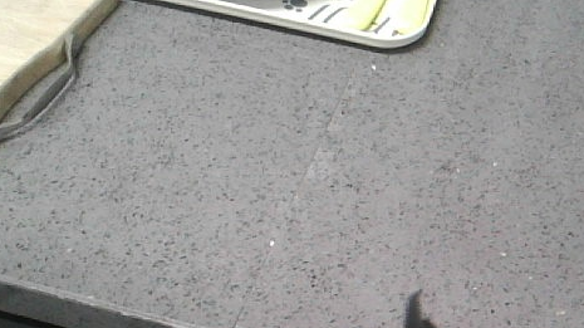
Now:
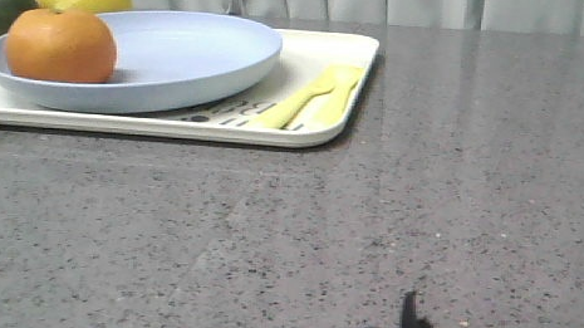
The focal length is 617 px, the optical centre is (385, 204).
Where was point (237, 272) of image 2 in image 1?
[338, 185]
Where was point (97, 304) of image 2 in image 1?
[241, 204]
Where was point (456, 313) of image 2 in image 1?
[498, 243]
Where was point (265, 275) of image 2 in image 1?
[359, 191]
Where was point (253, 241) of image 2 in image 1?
[348, 155]
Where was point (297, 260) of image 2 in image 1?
[382, 178]
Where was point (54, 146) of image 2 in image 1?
[179, 25]
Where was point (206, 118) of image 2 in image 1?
[304, 2]
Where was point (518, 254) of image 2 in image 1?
[556, 191]
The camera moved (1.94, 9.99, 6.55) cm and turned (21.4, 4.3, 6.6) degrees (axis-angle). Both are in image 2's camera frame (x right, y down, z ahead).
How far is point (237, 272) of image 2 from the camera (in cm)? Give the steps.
Match in image 1: (338, 185)
Lens distortion: small
Without the rotation = (338, 185) rotated by (-21.4, -4.3, -6.6) degrees = (298, 434)
Parallax in y = 434 - 272 = 162 px
Pixels from centre = 434 - 204 = 230 px
Depth = (focal length * move down - pixels from centre * move ahead) / parallax = (617 * 9.99 - 230 * 6.55) / 162 = (6163.83 - 1506.5) / 162 = 4657.33 / 162 = 28.7 cm
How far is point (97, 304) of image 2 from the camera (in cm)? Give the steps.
Match in image 1: (241, 204)
Lens distortion: small
Without the rotation = (241, 204) rotated by (-21.4, -4.3, -6.6) degrees = (192, 470)
Parallax in y = 470 - 304 = 166 px
Pixels from centre = 470 - 204 = 266 px
Depth = (focal length * move down - pixels from centre * move ahead) / parallax = (617 * 9.99 - 266 * 6.55) / 166 = (6163.83 - 1742.3) / 166 = 4421.53 / 166 = 26.6 cm
